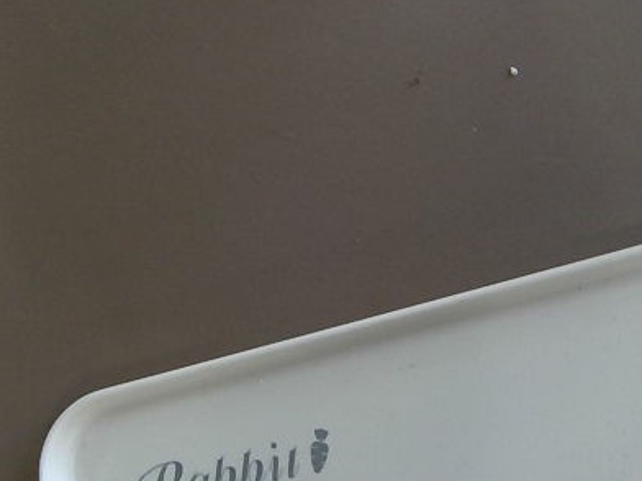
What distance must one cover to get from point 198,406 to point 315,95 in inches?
5.28

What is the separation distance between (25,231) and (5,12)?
0.10m

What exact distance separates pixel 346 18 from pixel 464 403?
0.16m

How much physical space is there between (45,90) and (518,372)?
22.7cm

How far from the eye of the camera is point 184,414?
0.996 feet

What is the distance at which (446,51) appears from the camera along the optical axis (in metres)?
0.30

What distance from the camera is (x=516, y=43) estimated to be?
0.975ft

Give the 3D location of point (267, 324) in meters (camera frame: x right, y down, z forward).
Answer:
(-0.022, 0.034, 0.304)

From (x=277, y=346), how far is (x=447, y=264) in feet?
0.24

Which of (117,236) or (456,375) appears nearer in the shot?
(456,375)

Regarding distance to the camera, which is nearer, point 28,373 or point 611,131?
point 611,131

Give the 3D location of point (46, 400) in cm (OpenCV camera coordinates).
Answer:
(-11.6, 6.8, 31.5)

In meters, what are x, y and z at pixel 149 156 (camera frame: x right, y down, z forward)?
(-0.072, -0.035, 0.315)

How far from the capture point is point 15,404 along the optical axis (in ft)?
1.04

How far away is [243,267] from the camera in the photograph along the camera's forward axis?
1.007ft

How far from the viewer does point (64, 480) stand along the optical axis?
0.30 metres

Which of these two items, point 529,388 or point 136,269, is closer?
point 529,388

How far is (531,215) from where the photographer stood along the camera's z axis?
0.960ft

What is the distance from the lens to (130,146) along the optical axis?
317mm

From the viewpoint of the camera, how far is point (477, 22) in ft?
0.98

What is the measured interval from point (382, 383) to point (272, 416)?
45mm
